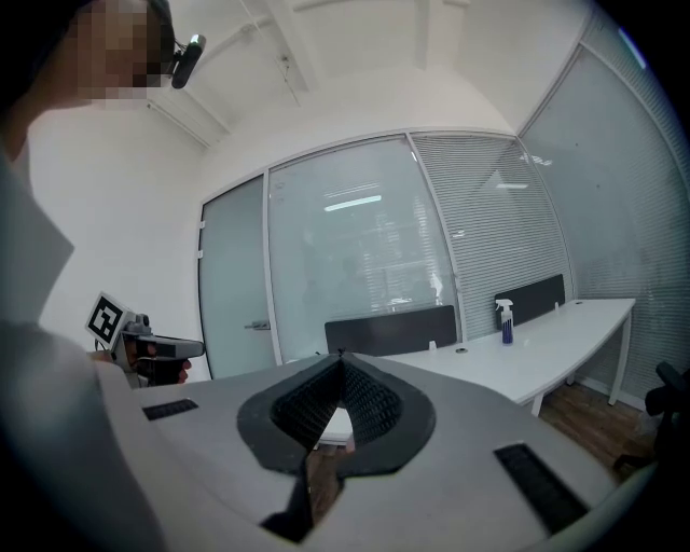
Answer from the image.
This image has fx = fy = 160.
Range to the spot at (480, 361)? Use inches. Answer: 22.8
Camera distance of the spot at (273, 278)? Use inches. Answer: 45.8
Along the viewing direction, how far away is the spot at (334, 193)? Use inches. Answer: 44.6
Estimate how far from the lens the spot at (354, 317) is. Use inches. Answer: 40.3
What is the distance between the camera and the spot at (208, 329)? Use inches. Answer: 50.4
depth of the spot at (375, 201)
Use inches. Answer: 42.0
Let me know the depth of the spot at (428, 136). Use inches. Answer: 40.8
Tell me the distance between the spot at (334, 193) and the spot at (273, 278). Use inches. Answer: 30.9
